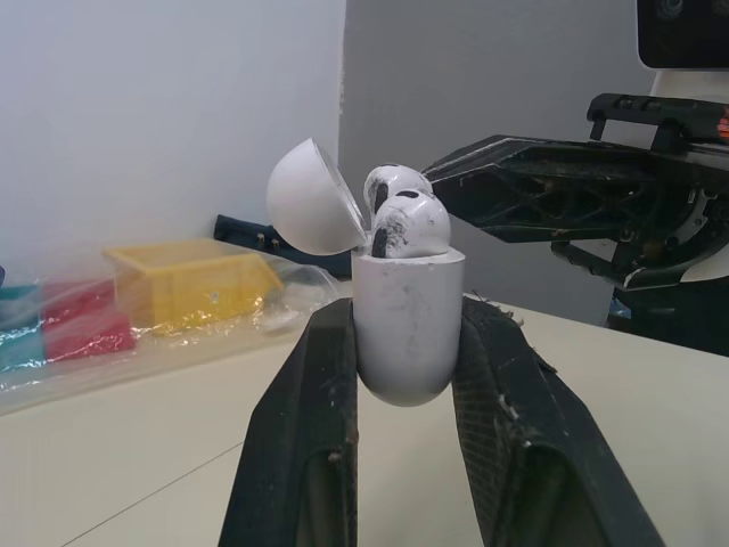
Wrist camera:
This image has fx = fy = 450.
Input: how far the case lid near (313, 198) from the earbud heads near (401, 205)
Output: 1.7 centimetres
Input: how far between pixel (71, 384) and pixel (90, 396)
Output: 2.1 centimetres
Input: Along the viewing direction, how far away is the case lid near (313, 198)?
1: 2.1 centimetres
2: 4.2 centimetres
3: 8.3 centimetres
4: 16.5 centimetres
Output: 3
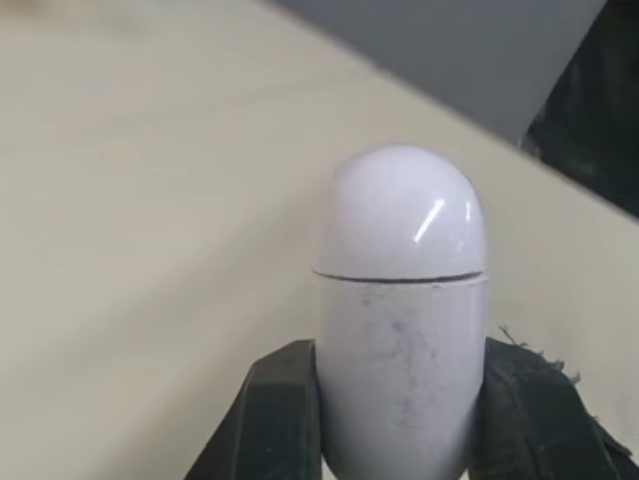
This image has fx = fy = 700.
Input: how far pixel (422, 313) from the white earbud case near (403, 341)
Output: 0.4 centimetres
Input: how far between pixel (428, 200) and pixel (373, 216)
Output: 0.6 centimetres
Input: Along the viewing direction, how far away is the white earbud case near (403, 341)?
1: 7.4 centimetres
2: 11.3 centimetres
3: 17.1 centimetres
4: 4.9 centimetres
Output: 1
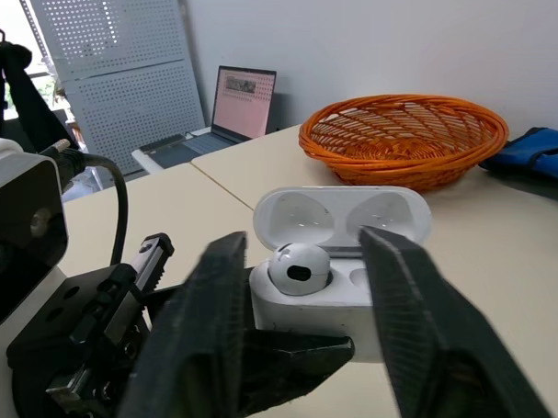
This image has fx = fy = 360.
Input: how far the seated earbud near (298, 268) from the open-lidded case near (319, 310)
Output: 1.3 centimetres
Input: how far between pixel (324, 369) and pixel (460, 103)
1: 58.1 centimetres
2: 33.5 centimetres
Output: 1
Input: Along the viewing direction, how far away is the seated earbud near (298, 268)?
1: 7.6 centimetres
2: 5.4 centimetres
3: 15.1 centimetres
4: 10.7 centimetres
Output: 4
